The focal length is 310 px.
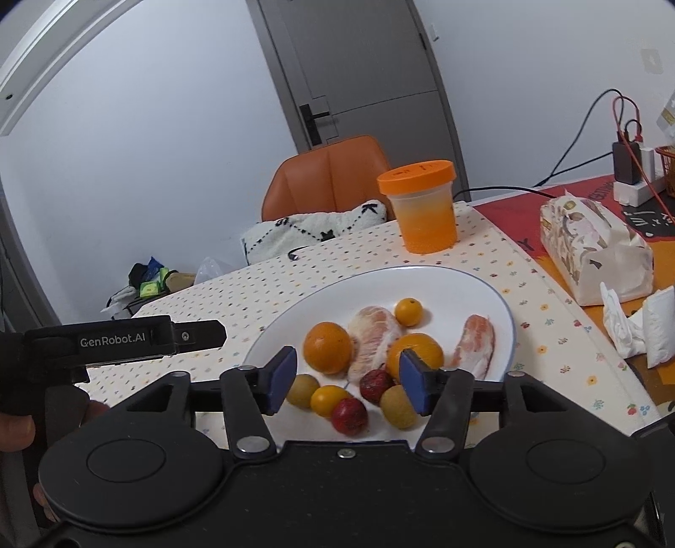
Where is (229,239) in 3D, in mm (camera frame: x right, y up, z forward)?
(-699, 235, 1787)

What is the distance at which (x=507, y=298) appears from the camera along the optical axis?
0.858ft

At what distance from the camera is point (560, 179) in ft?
2.635

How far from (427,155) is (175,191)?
58.31 inches

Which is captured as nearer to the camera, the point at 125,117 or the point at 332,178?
the point at 332,178

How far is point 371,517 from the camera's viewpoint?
0.128 ft

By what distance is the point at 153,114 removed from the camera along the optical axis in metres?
1.420

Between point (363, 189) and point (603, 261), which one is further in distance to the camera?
point (363, 189)

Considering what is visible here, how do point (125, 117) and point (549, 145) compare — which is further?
point (125, 117)

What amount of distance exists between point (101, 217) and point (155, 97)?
2.933ft

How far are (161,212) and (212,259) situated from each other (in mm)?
500

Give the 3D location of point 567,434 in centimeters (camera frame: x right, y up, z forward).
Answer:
(4.9, -3.4, 5.1)

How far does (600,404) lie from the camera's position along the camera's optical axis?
5.39 inches

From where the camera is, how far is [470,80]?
113.8cm

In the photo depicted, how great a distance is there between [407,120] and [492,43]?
0.744m

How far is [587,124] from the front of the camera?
23.16 inches

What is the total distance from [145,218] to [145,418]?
2087 mm

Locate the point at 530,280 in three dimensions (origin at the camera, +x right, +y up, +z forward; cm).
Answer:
(17.8, -0.1, 26.8)

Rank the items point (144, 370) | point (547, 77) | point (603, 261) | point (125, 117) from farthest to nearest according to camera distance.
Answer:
point (125, 117) → point (547, 77) → point (144, 370) → point (603, 261)

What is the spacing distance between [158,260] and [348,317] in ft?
6.425

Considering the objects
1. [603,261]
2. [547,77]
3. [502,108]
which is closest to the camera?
[603,261]

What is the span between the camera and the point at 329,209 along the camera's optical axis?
3.263 ft

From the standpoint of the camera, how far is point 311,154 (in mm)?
998
